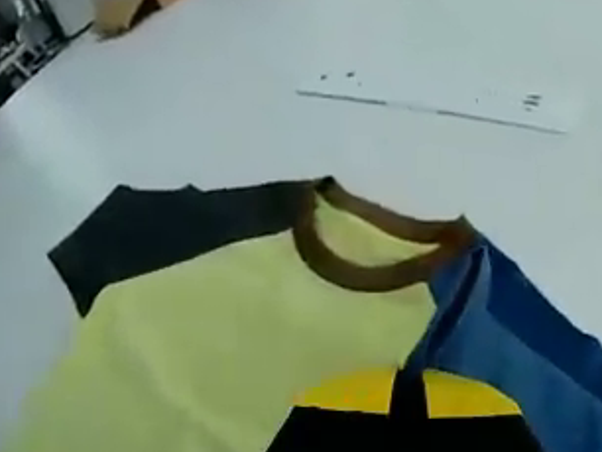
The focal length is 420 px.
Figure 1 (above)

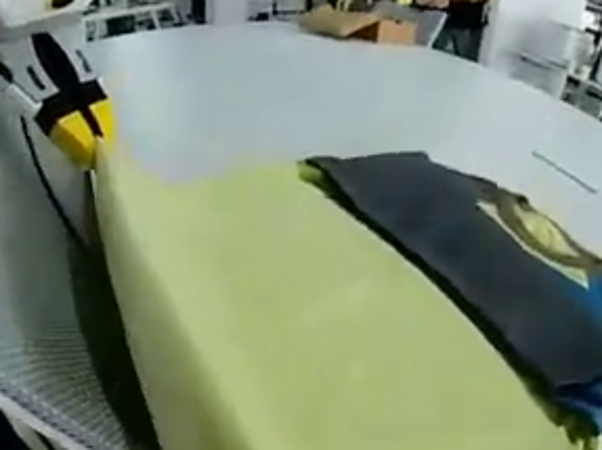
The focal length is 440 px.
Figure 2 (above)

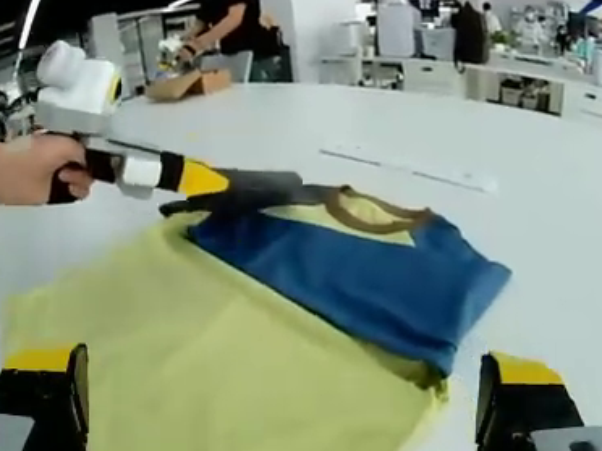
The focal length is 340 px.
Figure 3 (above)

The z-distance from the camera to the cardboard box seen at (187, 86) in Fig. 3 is 1.259 m.
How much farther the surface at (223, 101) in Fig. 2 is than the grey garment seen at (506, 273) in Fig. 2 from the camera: 0.330 m.
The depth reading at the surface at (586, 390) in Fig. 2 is 0.206 m.
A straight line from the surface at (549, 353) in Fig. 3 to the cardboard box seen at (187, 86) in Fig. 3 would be 1.412 m long.
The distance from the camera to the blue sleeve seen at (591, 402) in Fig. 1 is 0.160 m.
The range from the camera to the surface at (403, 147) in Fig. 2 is 0.516 m.
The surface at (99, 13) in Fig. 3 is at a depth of 3.942 m.
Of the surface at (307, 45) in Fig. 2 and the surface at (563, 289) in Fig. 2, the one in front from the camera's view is the surface at (563, 289) in Fig. 2.
